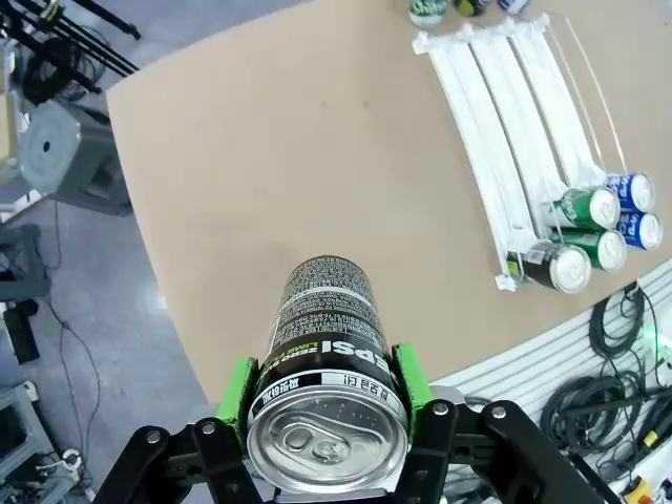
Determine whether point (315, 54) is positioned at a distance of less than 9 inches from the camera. No.
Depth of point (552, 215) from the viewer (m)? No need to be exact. 0.47 meters.
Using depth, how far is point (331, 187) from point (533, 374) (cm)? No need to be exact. 57 centimeters.
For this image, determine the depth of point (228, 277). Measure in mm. 523 millimeters.
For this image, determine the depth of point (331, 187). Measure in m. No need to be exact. 0.51 meters.
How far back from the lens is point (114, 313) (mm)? 1414 millimeters.
